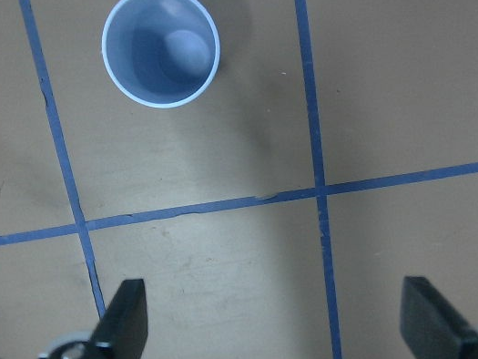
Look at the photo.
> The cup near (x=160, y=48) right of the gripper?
Nope.
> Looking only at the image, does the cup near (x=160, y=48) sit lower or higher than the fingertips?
Higher.
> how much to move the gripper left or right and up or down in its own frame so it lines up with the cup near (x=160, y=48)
9.0 cm left, 11.1 cm up.
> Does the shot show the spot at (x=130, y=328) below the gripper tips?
Yep.
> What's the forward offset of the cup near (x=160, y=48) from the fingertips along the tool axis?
About 24.9 cm.
